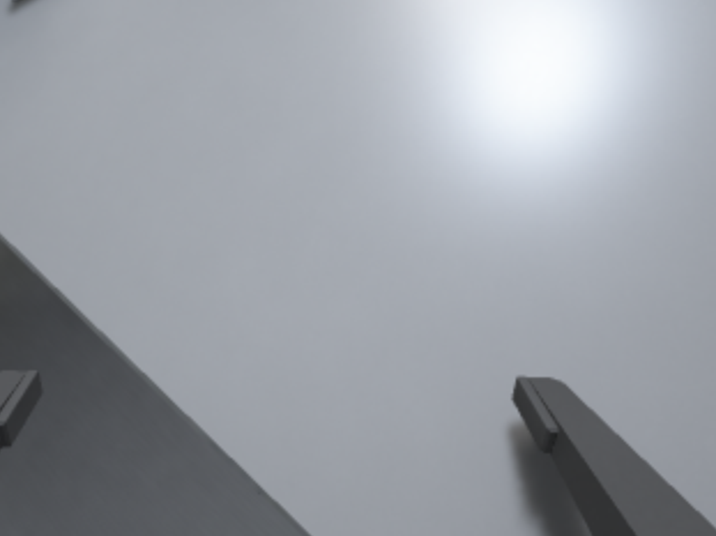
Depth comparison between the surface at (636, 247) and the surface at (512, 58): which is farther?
The surface at (512, 58).

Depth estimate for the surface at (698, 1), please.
About 151 mm.

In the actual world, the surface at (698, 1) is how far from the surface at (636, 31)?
About 17 mm.

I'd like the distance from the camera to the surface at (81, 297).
About 159 mm.

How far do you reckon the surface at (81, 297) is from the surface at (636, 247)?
About 152 mm.

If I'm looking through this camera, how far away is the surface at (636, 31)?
About 152 mm.

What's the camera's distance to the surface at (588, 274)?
About 134 mm.

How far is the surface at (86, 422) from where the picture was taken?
About 826 mm.

